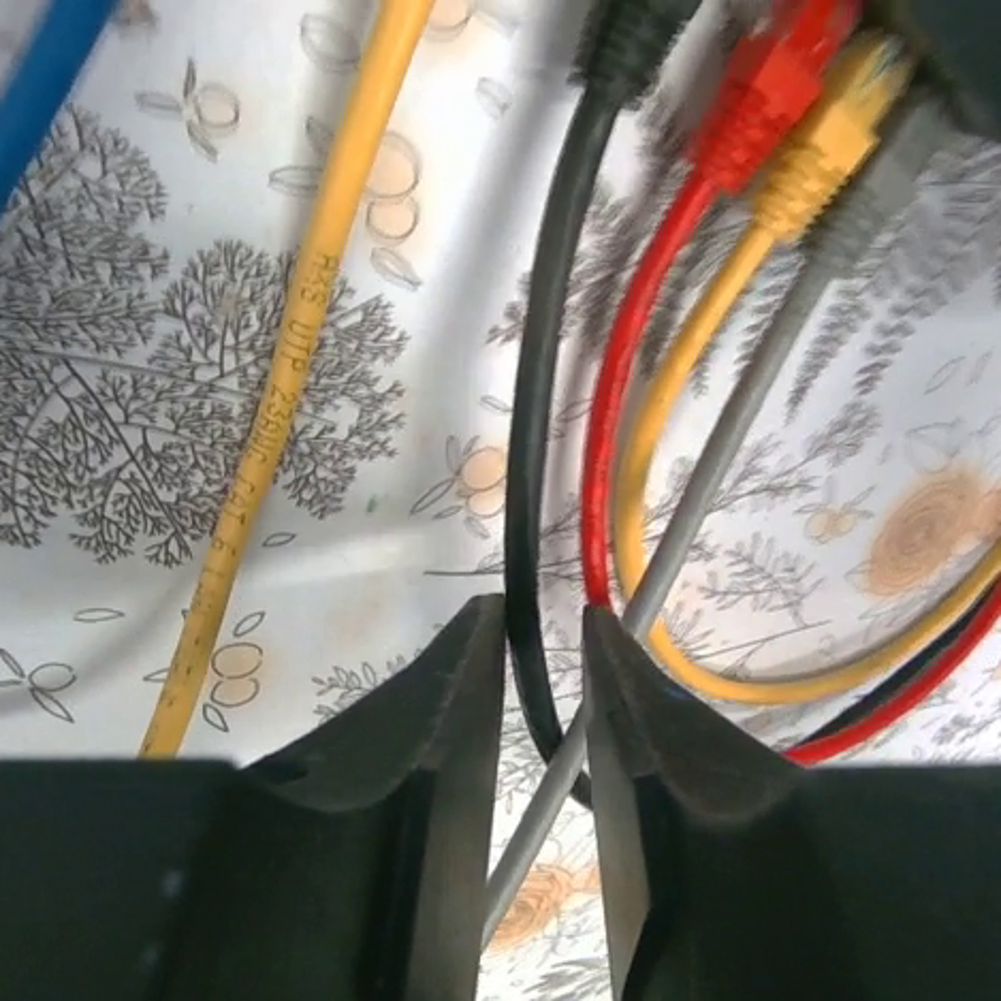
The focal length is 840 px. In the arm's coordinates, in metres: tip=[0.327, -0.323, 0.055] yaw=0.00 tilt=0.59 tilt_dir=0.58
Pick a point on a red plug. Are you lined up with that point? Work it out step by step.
Red plug: at (771, 84)
Where the gripper would land: (535, 614)
Offset right in the picture ≈ 0.047 m
Offset up in the picture ≈ 0.083 m
Picture right, in the arm's axes = (cos(yaw), sin(yaw)) = (cos(0.00), sin(0.00)) = (1.000, 0.000)
Picture up, in the arm's axes = (-sin(yaw), cos(yaw)) = (0.000, 1.000)
Move = offset right · picture right + offset up · picture up = 0.047 · (1.000, 0.000) + 0.083 · (0.000, 1.000) = (0.047, 0.083) m
Target = tip + move = (0.327, -0.323) + (0.047, 0.083) = (0.374, -0.240) m
Length of the move = √(0.047² + 0.083²) = 0.095 m
Lined up (within 0.02 m)? 0.095 ≥ 0.02, so no
